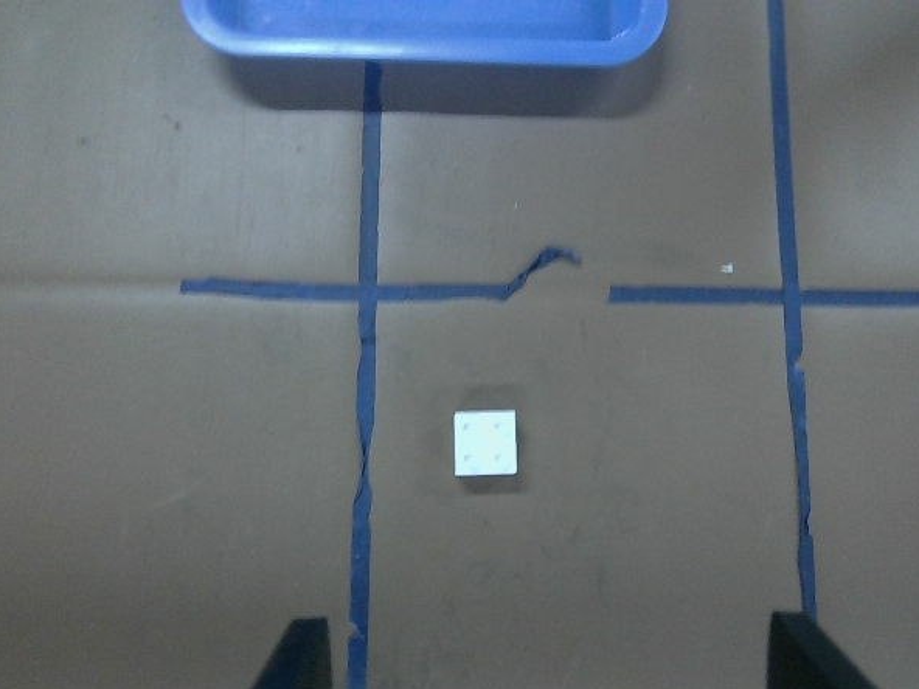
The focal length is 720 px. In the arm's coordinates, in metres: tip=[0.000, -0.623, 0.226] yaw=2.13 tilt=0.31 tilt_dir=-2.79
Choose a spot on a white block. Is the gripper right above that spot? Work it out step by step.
White block: pixel (483, 433)
Where the gripper would land: (490, 563)
Offset right in the image ≈ -0.004 m
Offset up in the image ≈ 0.066 m
Image right, in the arm's axes = (cos(yaw), sin(yaw)) = (cos(2.13), sin(2.13)) = (-0.531, 0.848)
Image up, in the arm's axes = (-sin(yaw), cos(yaw)) = (-0.848, -0.531)
Move = offset right × image right + offset up × image up = -0.004 × (-0.531, 0.848) + 0.066 × (-0.848, -0.531) = (-0.054, -0.038) m
Target = tip + move = (0.000, -0.623) + (-0.054, -0.038) = (-0.054, -0.661) m
Distance to move = √((-0.054)² + (-0.038)²) = 0.066 m
Lined up (within 0.02 m)? 0.066 ≥ 0.02, so no
